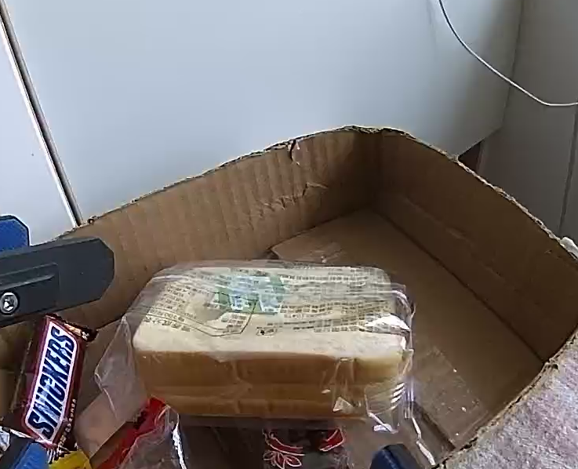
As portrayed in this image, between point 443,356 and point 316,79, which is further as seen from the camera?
point 316,79

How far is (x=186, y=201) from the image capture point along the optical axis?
240 millimetres

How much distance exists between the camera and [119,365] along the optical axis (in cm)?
16.7

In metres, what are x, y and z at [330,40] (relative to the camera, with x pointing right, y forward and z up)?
(0.036, 0.347, 0.148)

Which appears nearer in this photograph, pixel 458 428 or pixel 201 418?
pixel 201 418

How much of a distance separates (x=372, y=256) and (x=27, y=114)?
0.200 meters

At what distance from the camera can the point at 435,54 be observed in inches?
18.01

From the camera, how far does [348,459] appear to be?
15.8 centimetres

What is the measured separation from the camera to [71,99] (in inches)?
8.96

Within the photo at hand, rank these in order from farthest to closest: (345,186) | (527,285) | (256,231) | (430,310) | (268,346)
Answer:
(345,186) → (256,231) → (430,310) → (527,285) → (268,346)

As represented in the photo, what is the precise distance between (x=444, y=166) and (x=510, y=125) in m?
0.499

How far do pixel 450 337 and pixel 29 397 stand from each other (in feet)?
0.664

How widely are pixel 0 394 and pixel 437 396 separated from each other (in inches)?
8.18

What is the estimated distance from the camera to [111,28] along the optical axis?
0.225 m

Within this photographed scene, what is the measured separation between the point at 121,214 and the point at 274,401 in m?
0.118

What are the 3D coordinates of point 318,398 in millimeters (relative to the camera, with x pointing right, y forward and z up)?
(11, 160, -56)

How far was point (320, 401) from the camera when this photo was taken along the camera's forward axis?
0.161m

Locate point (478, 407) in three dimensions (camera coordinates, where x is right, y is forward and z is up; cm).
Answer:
(9.2, 20.4, -7.6)

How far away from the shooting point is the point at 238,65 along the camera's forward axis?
0.299 meters

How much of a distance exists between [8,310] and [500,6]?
0.610m

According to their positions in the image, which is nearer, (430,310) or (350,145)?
(430,310)

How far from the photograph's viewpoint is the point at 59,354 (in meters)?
0.195

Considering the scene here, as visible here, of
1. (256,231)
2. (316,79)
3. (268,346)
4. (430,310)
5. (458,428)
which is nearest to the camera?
(268,346)
